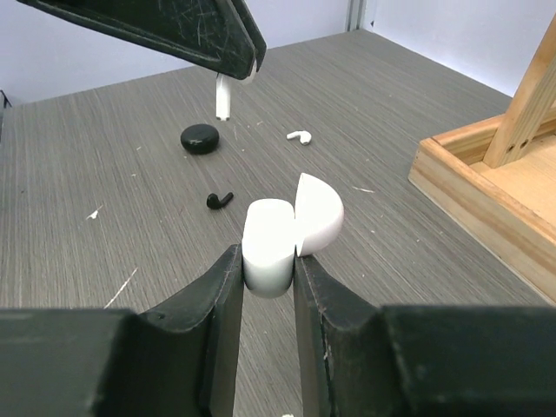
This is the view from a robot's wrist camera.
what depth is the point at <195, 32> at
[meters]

0.131 meters

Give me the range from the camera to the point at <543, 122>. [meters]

0.402 meters

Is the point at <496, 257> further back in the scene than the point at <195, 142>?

No

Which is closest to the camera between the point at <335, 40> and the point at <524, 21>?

The point at <524, 21>

